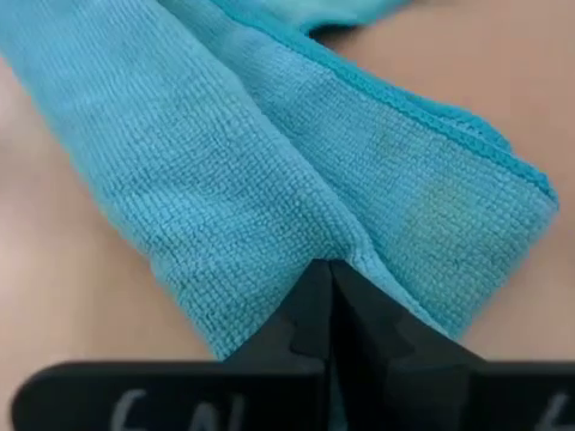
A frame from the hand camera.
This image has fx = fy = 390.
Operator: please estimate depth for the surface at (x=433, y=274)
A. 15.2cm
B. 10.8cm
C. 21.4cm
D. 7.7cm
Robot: B.
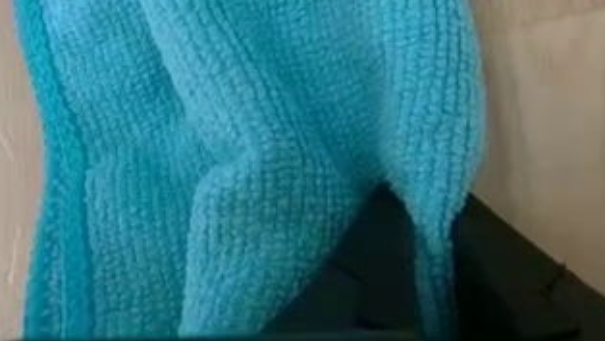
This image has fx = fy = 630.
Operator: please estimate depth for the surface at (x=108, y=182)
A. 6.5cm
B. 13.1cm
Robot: B.
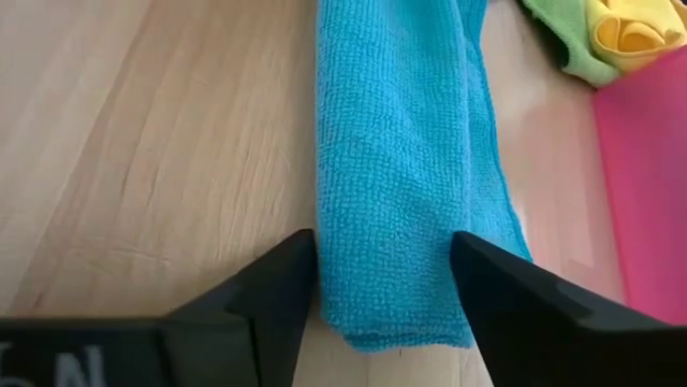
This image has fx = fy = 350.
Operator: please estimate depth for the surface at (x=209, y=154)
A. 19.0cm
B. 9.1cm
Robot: B.
